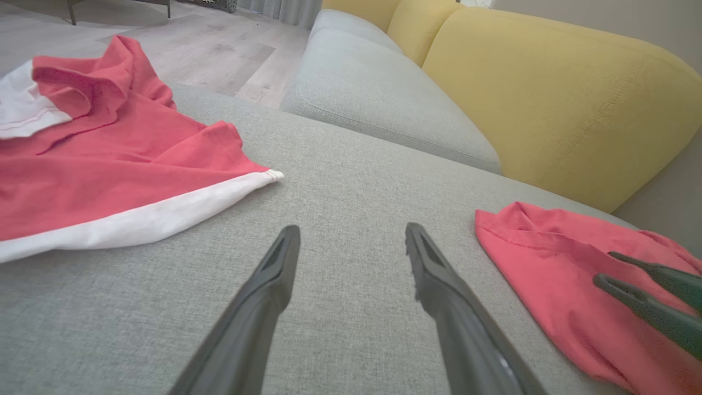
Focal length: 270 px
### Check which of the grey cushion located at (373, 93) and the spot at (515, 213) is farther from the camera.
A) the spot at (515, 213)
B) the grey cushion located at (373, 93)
B) the grey cushion located at (373, 93)

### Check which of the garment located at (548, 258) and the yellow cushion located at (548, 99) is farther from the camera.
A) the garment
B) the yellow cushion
B) the yellow cushion

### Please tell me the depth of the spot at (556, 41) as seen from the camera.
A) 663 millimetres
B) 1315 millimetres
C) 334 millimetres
A) 663 millimetres

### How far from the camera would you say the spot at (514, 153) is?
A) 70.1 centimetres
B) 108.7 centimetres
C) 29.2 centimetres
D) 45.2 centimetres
A) 70.1 centimetres

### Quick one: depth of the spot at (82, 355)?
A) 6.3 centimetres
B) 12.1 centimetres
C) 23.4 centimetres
B) 12.1 centimetres

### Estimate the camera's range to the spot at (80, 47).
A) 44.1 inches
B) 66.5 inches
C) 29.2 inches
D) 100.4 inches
A) 44.1 inches

